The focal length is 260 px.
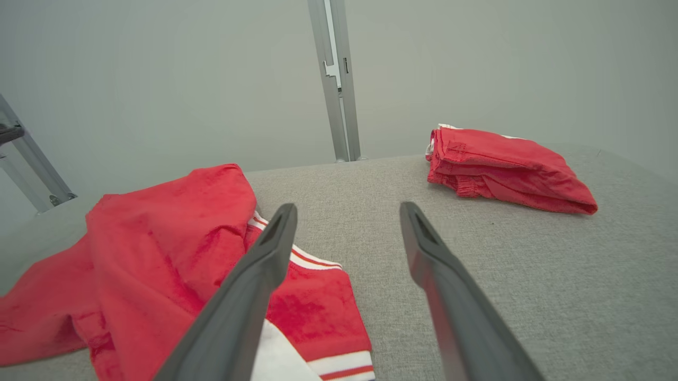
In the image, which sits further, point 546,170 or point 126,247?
point 126,247

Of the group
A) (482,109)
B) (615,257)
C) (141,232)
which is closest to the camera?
(615,257)

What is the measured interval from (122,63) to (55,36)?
0.184 meters

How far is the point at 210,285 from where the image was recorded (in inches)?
7.96

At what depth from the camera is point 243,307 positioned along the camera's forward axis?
65mm

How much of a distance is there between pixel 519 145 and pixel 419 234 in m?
0.351

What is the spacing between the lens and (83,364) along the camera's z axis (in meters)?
0.200

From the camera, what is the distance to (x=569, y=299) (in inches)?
7.46

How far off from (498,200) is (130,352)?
14.34 inches

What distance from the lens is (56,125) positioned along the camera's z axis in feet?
2.496

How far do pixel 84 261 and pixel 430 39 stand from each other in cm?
72.5

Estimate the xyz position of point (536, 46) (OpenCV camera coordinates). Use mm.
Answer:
(452, -327, 579)

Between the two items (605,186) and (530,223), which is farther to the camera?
(605,186)

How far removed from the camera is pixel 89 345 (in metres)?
0.194

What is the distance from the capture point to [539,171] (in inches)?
9.93

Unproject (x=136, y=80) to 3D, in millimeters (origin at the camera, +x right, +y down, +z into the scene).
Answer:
(-541, -294, 681)

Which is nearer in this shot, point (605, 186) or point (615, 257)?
point (615, 257)

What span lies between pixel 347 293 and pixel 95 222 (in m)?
0.338

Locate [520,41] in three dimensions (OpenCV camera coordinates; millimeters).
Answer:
(413, -337, 577)

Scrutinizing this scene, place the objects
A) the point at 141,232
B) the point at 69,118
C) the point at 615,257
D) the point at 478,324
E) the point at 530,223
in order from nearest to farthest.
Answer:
the point at 478,324
the point at 615,257
the point at 530,223
the point at 141,232
the point at 69,118

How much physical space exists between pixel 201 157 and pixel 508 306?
83.3 centimetres

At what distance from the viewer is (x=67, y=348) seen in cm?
20.8

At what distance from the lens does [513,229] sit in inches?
10.05
